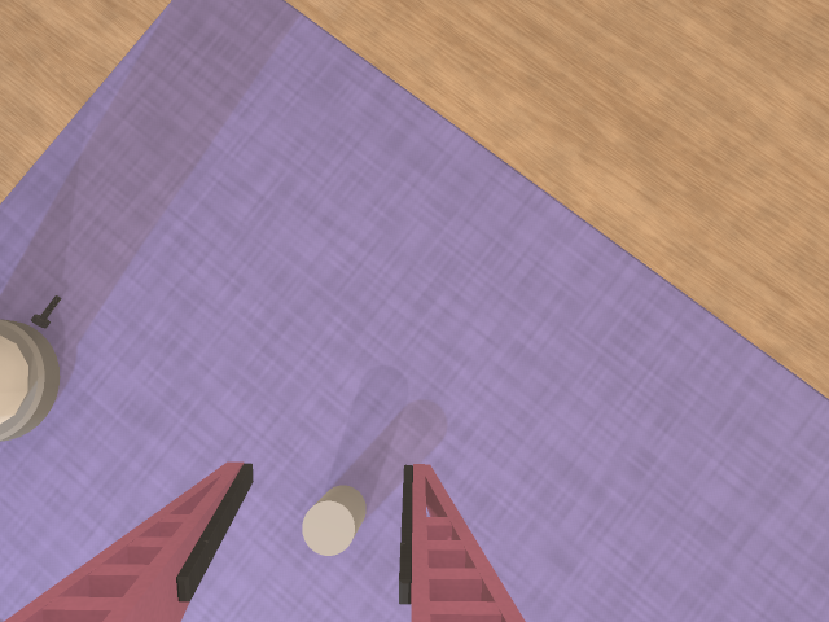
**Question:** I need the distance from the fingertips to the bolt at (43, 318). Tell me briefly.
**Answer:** approx 40.8cm

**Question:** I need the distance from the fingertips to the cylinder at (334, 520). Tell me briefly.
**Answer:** approx 26.5cm

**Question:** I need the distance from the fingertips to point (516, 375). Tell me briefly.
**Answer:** approx 31.5cm

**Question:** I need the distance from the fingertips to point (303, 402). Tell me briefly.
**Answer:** approx 31.5cm

